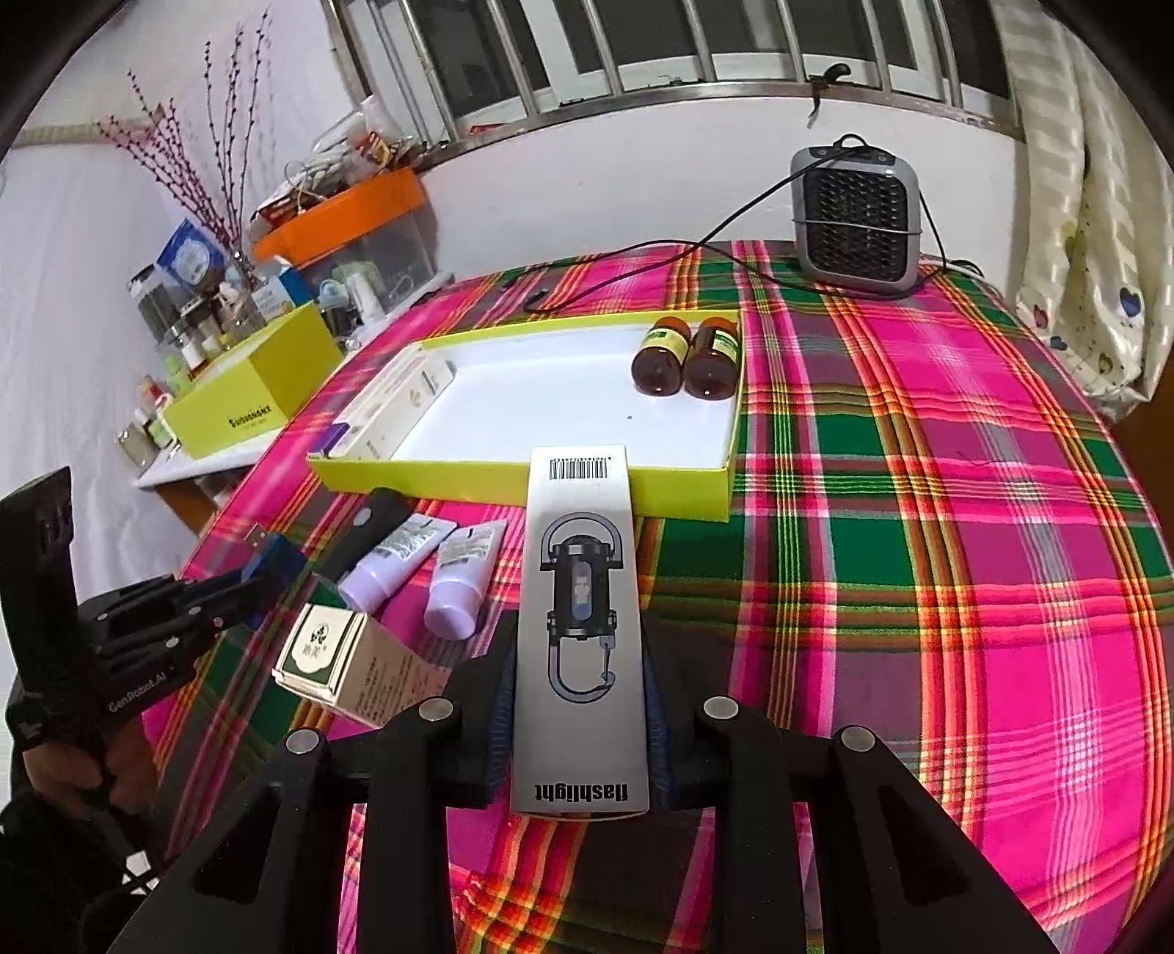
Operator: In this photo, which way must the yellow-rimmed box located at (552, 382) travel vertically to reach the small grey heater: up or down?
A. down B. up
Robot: B. up
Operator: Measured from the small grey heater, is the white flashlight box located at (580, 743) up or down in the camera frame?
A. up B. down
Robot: B. down
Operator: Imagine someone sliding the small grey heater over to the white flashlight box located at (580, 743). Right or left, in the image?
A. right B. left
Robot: B. left
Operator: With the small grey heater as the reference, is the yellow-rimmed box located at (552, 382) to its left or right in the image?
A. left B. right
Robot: A. left
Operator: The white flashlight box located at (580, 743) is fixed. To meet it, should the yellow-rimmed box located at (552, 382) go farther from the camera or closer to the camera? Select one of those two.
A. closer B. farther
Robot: A. closer
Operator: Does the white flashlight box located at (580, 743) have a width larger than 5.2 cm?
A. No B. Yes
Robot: A. No
